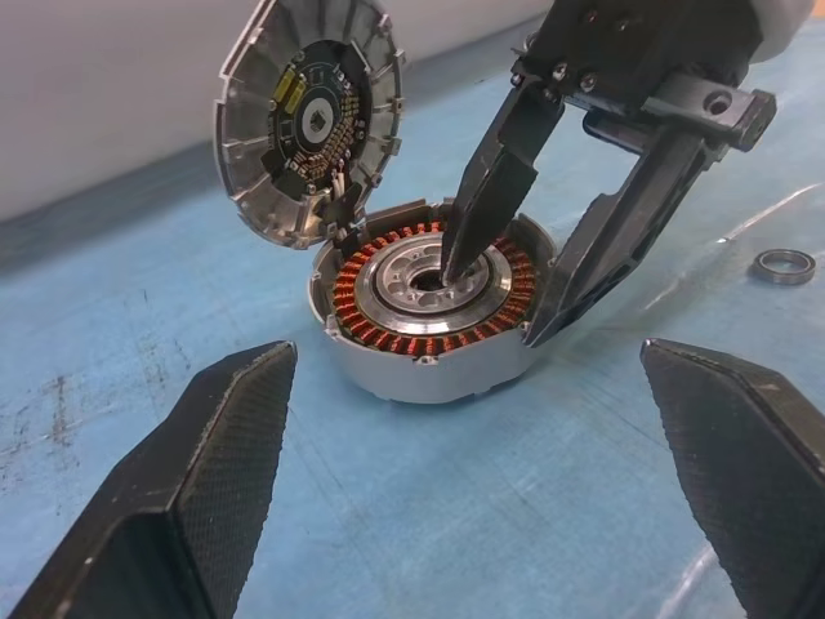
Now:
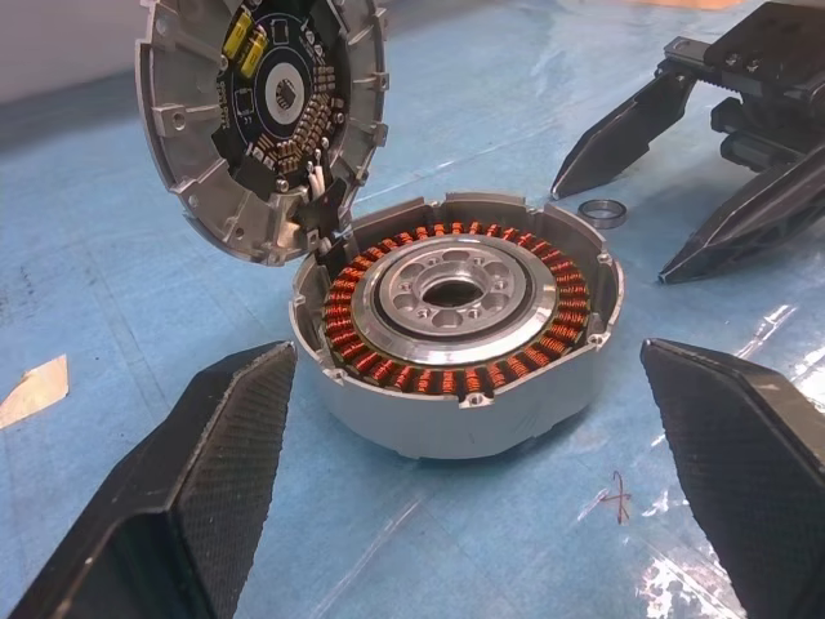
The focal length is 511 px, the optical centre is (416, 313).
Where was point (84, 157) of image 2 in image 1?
[207, 220]
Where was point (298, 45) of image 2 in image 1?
moved
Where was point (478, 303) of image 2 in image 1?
moved
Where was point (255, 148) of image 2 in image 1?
moved
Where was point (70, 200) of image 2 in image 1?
[201, 265]
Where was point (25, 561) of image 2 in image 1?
out of view
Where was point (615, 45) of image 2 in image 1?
hidden
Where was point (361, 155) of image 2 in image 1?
moved
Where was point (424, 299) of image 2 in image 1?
moved
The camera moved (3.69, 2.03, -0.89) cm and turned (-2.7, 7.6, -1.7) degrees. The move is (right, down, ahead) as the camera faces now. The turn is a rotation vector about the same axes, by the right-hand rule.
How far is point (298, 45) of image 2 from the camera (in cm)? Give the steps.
Same point in image 1: it moved, so can't triangulate
Depth by eye ≈ 13.8 cm
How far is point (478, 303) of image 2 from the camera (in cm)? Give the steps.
Same point in image 1: it moved, so can't triangulate
Depth by eye ≈ 14.7 cm
